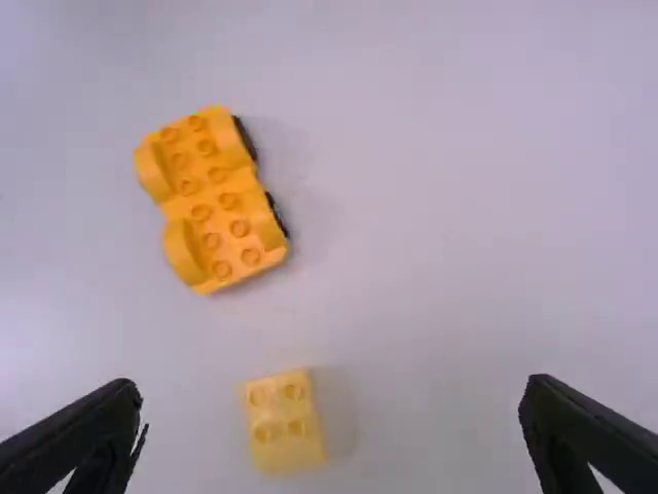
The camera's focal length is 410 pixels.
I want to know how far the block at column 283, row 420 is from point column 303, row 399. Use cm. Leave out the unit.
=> 1.3
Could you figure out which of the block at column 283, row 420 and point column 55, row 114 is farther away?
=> point column 55, row 114
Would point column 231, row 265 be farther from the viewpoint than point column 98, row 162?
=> nope
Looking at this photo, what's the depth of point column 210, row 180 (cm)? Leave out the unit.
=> 20.4
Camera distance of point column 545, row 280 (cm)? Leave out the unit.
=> 21.0
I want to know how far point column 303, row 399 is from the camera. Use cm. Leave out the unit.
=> 19.0
